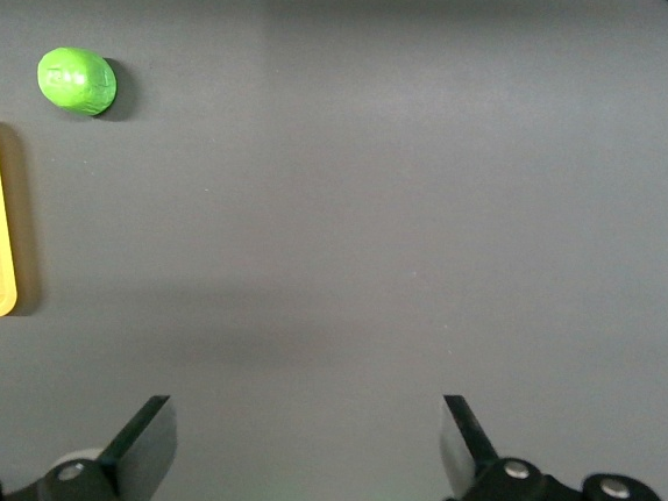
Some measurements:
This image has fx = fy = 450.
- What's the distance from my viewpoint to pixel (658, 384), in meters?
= 0.615
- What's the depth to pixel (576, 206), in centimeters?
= 57.0
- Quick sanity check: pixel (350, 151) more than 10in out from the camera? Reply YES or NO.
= YES
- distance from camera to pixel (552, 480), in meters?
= 0.106
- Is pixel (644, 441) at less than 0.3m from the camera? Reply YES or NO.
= NO
